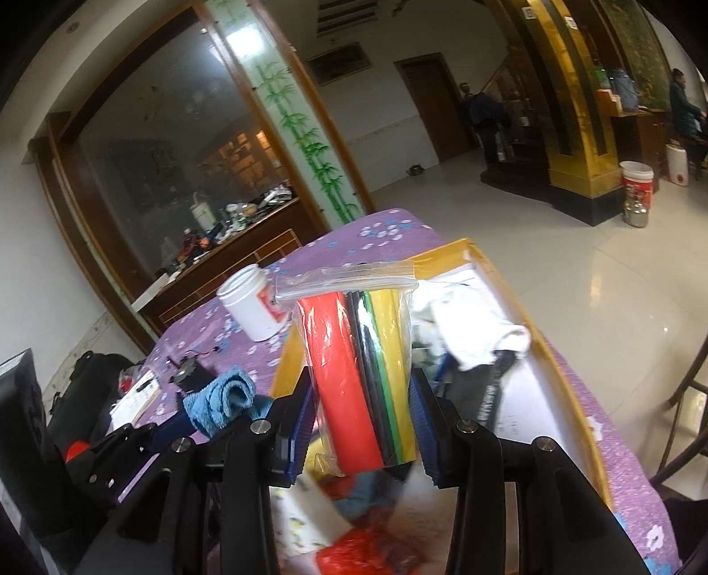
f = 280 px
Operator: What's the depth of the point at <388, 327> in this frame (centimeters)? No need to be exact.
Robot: 12cm
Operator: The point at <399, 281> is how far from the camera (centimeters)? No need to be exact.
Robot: 13cm
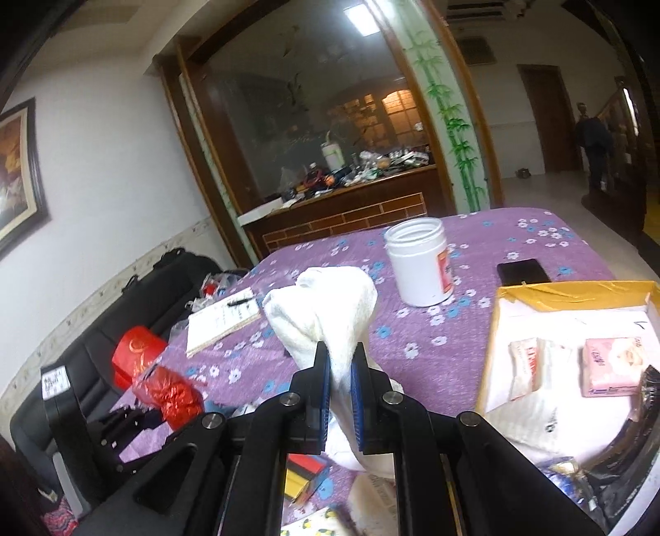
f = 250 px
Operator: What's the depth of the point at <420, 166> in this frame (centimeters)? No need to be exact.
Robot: 103cm
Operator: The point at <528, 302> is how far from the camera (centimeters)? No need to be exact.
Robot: 22cm
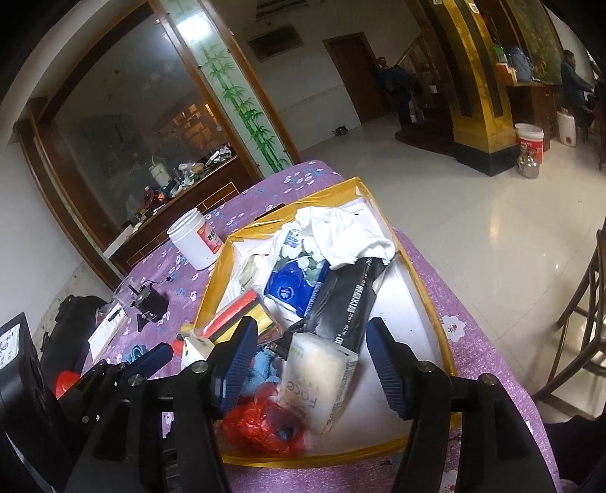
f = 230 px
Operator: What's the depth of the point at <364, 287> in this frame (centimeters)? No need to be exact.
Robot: 19cm
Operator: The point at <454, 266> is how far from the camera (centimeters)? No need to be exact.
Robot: 104cm
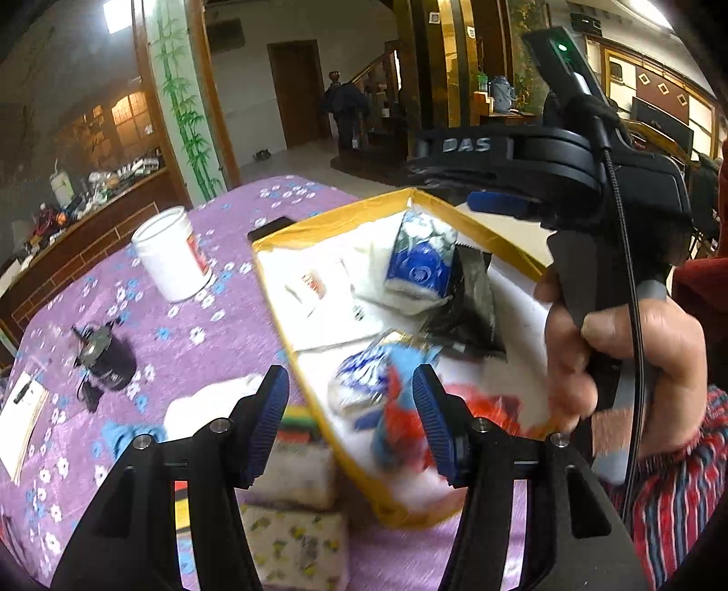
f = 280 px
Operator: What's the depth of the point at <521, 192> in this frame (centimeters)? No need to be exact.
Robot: 10cm
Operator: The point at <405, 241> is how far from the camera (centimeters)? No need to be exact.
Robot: 24cm
